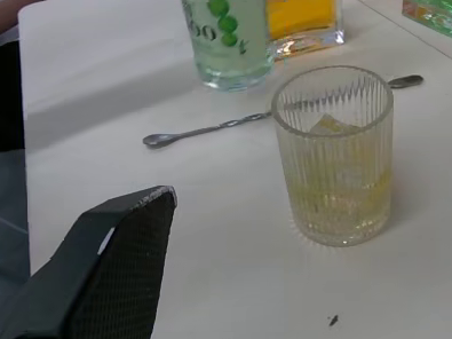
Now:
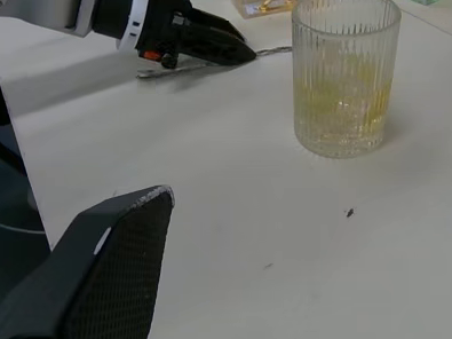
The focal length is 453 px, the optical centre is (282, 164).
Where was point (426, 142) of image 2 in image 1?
[436, 227]
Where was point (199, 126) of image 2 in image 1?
[198, 199]
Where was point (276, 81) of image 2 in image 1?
hidden
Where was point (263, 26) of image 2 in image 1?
[284, 74]
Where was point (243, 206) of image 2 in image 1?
[226, 302]
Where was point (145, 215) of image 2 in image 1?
on the gripper
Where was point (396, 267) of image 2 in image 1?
out of view
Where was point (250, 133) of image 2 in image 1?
[247, 209]
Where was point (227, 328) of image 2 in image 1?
out of view
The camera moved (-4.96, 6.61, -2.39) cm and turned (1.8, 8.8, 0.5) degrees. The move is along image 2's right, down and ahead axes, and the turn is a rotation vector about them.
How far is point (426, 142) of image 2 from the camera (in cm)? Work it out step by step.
In image 1: (436, 227)
Lens distortion: small
Without the rotation = (436, 227) rotated by (-1.8, -8.8, -0.5) degrees = (363, 238)
Disparity in y = 238 - 142 = 96 px
Pixels from centre = 238 - 164 = 74 px
Depth = (focal length * move down - pixels from centre * move ahead) / disparity = (453 * 6.61 - 74 * (-2.39)) / 96 = (2994.33 - (-176.86)) / 96 = 3171.19 / 96 = 33.0 cm
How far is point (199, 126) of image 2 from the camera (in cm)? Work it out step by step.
In image 1: (198, 199)
Lens distortion: small
Without the rotation = (198, 199) rotated by (-1.8, -8.8, -0.5) degrees = (123, 216)
Disparity in y = 216 - 126 = 90 px
Pixels from centre = 216 - 164 = 52 px
Depth = (focal length * move down - pixels from centre * move ahead) / disparity = (453 * 6.61 - 52 * (-2.39)) / 90 = (2994.33 - (-124.28)) / 90 = 3118.61 / 90 = 34.7 cm
